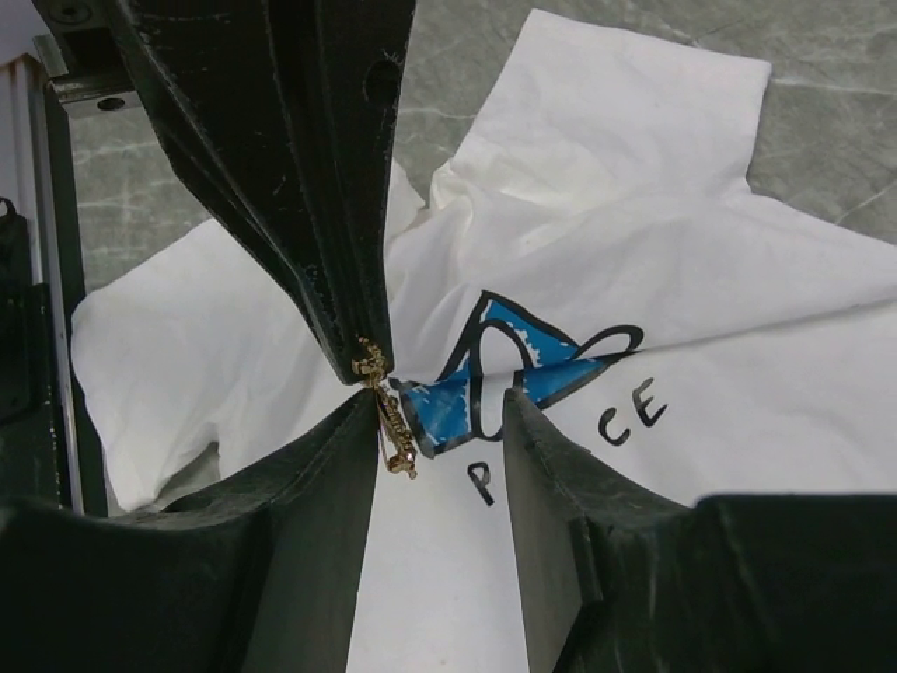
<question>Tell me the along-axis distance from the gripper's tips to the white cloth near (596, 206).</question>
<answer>22.4 cm</answer>
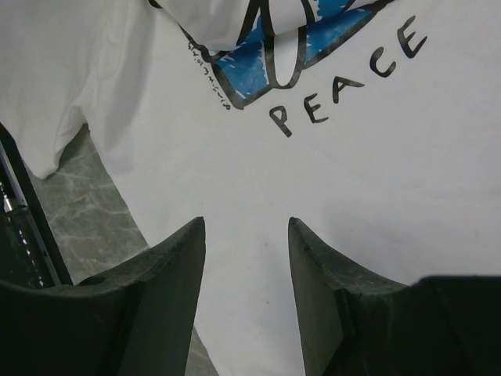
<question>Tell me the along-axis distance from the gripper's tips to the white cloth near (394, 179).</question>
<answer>8.1 cm</answer>
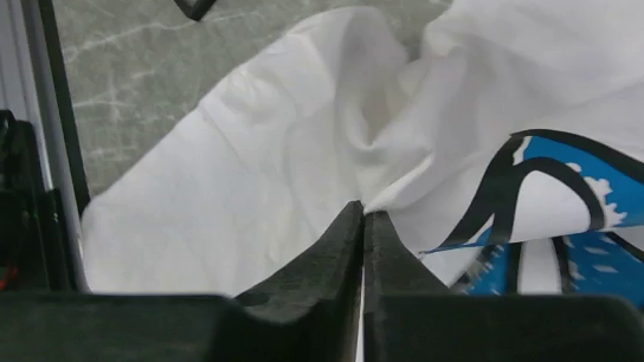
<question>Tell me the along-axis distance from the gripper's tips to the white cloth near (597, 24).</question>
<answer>13.3 cm</answer>
